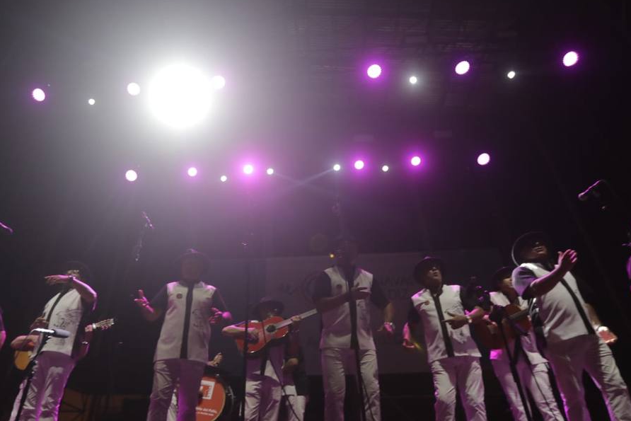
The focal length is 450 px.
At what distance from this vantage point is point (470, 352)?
4408 mm

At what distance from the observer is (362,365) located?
13.7 ft

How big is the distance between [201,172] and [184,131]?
860 mm

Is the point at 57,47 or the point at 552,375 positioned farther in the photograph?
the point at 57,47

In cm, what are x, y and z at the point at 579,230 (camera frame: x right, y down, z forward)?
(358, 26, 659)

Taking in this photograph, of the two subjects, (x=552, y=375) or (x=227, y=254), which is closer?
(x=552, y=375)

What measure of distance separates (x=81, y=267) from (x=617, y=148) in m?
6.67

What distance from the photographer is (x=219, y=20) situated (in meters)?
6.76

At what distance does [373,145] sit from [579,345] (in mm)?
5484

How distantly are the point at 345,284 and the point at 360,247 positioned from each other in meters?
3.68

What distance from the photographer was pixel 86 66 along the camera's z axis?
6940mm

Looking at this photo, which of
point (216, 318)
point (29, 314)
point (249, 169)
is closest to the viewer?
point (216, 318)

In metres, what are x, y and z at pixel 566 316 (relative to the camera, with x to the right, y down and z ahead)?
(1.89, 0.80, 3.67)

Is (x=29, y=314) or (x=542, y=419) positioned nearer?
(x=542, y=419)

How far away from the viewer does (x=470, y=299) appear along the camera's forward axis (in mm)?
3245

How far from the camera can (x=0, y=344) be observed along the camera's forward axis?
4249mm

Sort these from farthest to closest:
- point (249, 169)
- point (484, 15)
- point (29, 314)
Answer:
point (249, 169) → point (484, 15) → point (29, 314)

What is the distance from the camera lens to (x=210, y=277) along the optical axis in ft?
26.0

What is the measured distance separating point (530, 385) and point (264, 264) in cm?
452

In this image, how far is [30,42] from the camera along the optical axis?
603 centimetres

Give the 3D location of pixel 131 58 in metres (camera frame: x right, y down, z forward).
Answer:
(-2.99, -2.48, 7.03)

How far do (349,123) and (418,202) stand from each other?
192cm

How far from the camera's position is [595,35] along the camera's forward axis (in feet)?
21.0
